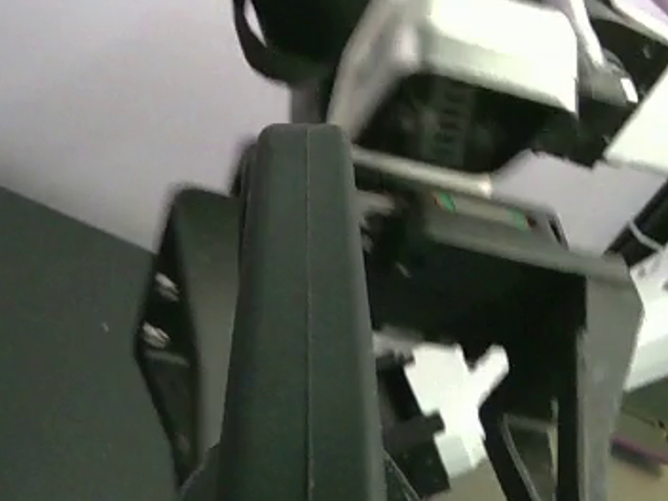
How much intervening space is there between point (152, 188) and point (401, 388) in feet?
1.19

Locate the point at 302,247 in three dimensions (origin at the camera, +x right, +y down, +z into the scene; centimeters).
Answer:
(-0.4, 0.0, 8.5)

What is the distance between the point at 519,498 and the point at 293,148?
0.488 feet

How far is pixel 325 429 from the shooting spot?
70 mm

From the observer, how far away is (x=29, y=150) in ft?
2.21

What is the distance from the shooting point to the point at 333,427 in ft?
0.23

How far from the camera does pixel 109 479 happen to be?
1.551 feet

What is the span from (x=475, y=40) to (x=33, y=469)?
0.40 meters

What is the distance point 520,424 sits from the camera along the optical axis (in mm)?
230

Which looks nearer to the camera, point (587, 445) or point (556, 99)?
point (556, 99)

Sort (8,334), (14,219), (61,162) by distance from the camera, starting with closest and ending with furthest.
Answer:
(8,334), (14,219), (61,162)

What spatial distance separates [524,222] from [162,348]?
11.0 centimetres

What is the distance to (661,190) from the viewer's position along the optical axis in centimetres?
72.5

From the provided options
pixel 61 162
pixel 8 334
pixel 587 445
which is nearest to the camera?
pixel 587 445

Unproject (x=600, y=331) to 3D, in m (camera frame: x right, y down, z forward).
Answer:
(0.071, 0.021, 0.204)

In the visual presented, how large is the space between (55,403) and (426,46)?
1.377ft

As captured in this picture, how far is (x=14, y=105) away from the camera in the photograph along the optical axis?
2.132 feet

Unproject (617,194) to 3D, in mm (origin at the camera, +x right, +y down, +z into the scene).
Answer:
(273, -54, 733)

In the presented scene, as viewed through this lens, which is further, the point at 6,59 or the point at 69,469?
the point at 6,59

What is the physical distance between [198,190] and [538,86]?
84 millimetres

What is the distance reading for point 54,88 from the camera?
643mm

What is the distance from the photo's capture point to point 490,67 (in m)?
0.16

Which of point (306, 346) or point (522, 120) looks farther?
point (522, 120)
